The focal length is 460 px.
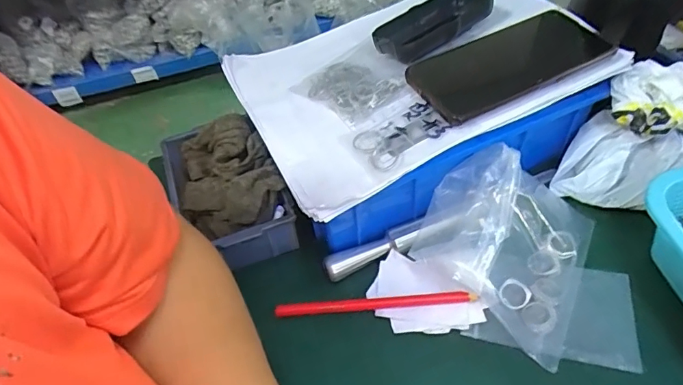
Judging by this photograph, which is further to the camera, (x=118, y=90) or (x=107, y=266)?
(x=118, y=90)

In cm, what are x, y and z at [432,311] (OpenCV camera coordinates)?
(7.1, 9.3, 35.8)

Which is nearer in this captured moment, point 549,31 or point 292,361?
point 292,361

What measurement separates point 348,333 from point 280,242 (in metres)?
0.093

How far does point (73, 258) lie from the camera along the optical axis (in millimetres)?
180

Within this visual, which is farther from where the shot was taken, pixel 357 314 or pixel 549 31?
pixel 549 31

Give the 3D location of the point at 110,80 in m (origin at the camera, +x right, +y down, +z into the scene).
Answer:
(-1.088, -0.527, 2.157)

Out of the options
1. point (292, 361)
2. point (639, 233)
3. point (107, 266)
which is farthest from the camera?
point (639, 233)

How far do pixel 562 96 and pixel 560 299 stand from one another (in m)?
0.159

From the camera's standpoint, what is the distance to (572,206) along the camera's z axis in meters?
0.420

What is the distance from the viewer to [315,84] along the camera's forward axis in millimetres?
410

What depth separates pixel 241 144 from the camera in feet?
1.378

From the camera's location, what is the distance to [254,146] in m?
0.409

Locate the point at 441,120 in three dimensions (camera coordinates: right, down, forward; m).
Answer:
(0.076, -0.054, 0.347)

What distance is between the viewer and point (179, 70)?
6.874 feet

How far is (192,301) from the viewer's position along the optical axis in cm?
25.3

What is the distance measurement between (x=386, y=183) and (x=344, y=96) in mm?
99

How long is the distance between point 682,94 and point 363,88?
25.3cm

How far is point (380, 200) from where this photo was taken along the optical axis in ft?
1.349

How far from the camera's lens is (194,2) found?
2.085m

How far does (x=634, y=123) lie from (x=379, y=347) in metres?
0.271

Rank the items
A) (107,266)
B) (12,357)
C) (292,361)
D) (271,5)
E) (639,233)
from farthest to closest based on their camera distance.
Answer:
(271,5) > (639,233) > (292,361) > (107,266) > (12,357)

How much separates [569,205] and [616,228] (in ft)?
0.138
